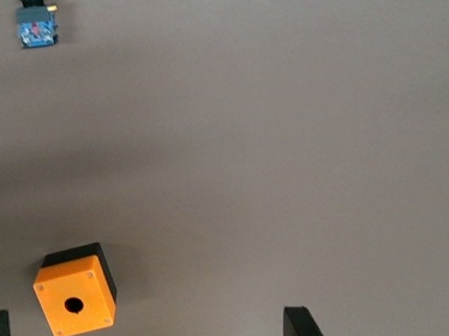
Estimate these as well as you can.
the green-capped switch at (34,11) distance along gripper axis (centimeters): 32.3
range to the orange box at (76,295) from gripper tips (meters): 0.393
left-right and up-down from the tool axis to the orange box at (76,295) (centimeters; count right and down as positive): -10.2, 15.0
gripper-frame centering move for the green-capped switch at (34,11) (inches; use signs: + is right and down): -5.1, -6.3
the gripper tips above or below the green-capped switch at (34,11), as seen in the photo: below
